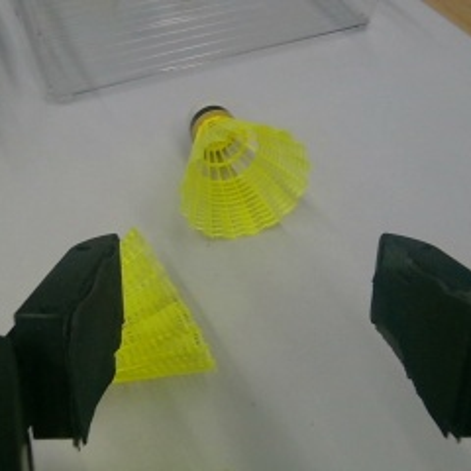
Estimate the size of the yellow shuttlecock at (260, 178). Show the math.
True size: about 6.2 cm
Edges: (186, 167), (306, 186)
Size in the image = sqrt((306 - 186)^2 + (186 - 167)^2) = 121 px
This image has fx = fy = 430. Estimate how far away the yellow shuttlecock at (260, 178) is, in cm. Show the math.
Distance = focal length * true size / size in the image = 430 * 6.2 / 121 = 22.0 cm
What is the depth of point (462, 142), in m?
0.28
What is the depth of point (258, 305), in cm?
20.9
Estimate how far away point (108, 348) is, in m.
0.09
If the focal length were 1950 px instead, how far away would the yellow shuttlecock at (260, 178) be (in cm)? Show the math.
Distance = focal length * true size / size in the image = 1950 * 6.2 / 121 = 99.9 cm
